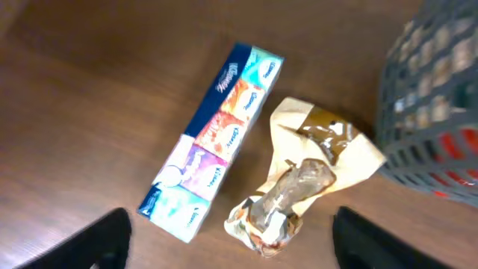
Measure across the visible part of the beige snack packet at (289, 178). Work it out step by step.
Actual size ≈ 20.0 cm
Edges: (236, 237), (343, 120)
Size in the image = √((343 - 236)² + (237 - 120)²) = 159 px
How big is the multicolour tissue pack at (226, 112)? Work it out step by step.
Actual size ≈ 26.4 cm
Edges: (163, 228), (261, 49)
Size in the image = √((261 - 163)² + (228 - 49)²) = 204 px
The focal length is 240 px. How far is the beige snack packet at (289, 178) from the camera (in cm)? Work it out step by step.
Distance from the camera = focal length × actual size / size in the image = 240 × 20.0 / 159 = 30.2 cm
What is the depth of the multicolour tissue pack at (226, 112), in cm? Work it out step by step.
Distance from the camera = focal length × actual size / size in the image = 240 × 26.4 / 204 = 31.1 cm
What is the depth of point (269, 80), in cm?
32.9
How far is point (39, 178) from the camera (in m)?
0.36
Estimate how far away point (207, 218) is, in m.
0.34
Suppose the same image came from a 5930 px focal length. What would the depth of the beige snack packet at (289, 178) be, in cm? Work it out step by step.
Distance from the camera = focal length × actual size / size in the image = 5930 × 20.0 / 159 = 745.9 cm
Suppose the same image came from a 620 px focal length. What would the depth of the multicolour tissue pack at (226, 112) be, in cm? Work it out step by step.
Distance from the camera = focal length × actual size / size in the image = 620 × 26.4 / 204 = 80.2 cm
